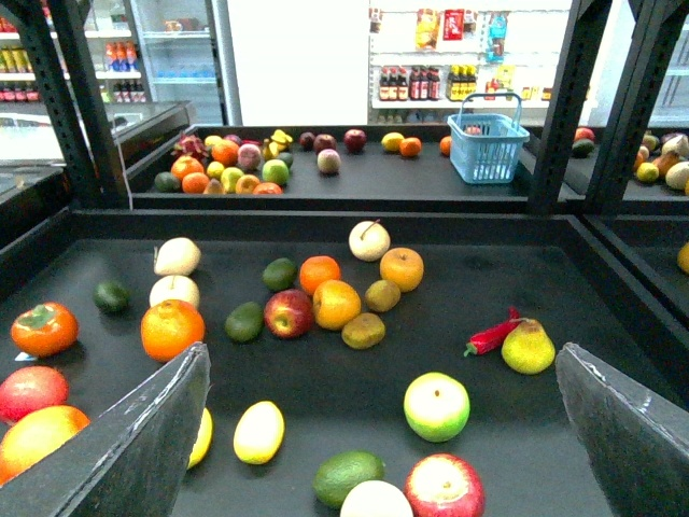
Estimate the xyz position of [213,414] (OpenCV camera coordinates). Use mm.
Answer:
(-182, 209, 596)

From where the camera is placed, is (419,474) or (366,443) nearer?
(419,474)

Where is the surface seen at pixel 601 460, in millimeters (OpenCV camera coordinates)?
(52, 39, 85)

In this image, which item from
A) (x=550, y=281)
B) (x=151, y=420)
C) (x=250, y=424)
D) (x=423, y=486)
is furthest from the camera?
(x=550, y=281)

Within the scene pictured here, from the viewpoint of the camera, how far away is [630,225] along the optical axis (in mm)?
1013

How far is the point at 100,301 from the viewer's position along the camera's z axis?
759mm

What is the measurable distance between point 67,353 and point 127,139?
2.912ft

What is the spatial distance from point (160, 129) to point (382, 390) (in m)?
1.376

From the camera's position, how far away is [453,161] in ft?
4.880

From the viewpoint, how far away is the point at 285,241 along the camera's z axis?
1.018 m

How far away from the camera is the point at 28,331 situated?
2.152ft

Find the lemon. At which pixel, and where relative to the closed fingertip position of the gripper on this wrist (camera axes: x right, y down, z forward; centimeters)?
[259,432], offset (-11.0, 18.2, 41.9)

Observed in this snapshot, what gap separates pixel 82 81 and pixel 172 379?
1035mm

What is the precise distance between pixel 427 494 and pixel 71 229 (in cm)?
98.8

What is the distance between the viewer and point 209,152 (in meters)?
1.549

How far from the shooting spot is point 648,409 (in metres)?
0.074

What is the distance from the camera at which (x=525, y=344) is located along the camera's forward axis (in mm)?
632

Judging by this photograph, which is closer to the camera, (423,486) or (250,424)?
(423,486)
